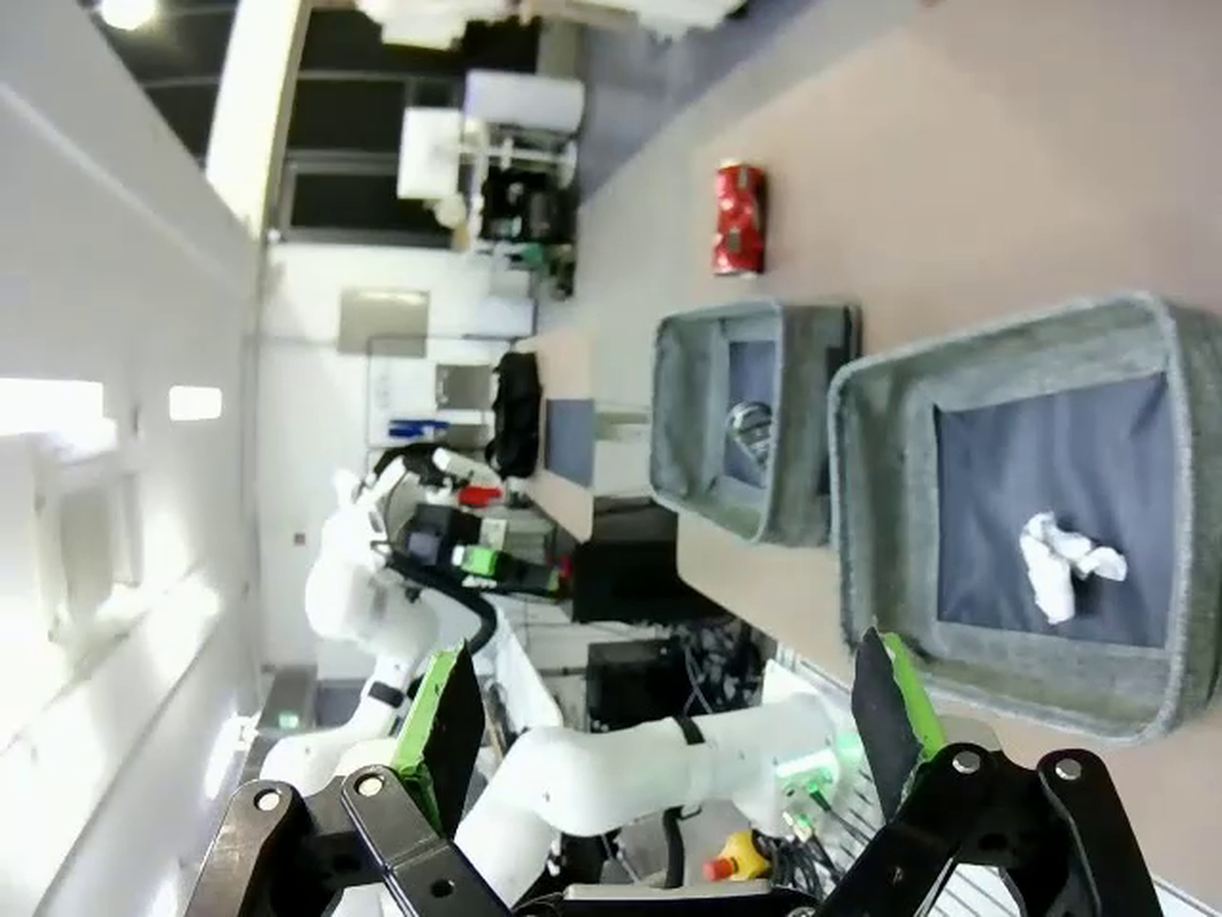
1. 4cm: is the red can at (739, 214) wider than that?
Yep
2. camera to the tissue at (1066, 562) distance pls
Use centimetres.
34.5
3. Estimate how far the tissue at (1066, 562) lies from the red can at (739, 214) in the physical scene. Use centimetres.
52.8
